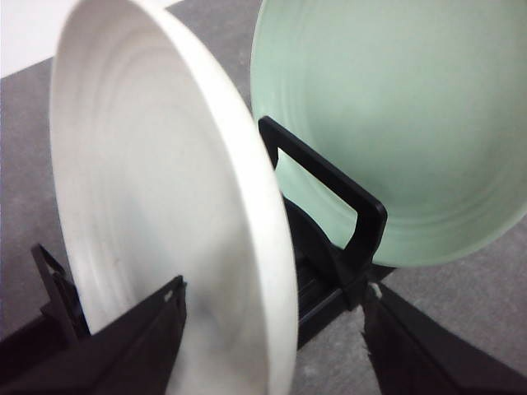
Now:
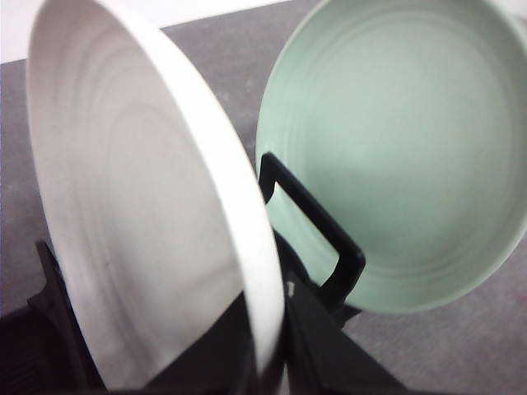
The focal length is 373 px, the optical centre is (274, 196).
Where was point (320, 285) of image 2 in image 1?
[343, 247]
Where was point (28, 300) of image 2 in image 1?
[41, 310]
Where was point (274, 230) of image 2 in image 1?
[285, 199]
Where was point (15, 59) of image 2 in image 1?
[5, 75]
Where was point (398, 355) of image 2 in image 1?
[442, 310]
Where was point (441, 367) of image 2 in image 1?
[493, 317]
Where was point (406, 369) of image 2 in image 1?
[453, 324]
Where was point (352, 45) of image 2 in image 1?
out of view
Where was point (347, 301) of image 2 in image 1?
[374, 260]
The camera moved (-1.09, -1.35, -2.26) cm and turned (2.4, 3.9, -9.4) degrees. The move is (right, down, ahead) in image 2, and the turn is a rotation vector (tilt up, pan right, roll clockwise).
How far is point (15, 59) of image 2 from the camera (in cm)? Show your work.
Same point in image 1: (5, 75)
Lens distortion: small
Corrected for the turn = (5, 75) rotated by (-2.4, -3.9, 9.4) degrees = (-7, 41)
Shift in x = -7 - 15 = -22 px
Pixels from centre = -7 - 274 = -281 px
Depth = (focal length × move right - pixels from centre × move ahead) / shift = (373 × (-1.09) - (-281) × (-2.26)) / (-22) = (-406.57 - 635.06) / (-22) = -1041.63 / (-22) = 47.3 cm
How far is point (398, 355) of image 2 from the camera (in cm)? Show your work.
Same point in image 1: (442, 310)
Lens distortion: small
Corrected for the turn = (442, 310) rotated by (-2.4, -3.9, 9.4) degrees = (393, 348)
Shift in y = 348 - 355 = -7 px, too small to triangulate
Depth by eye ≈ 26.6 cm
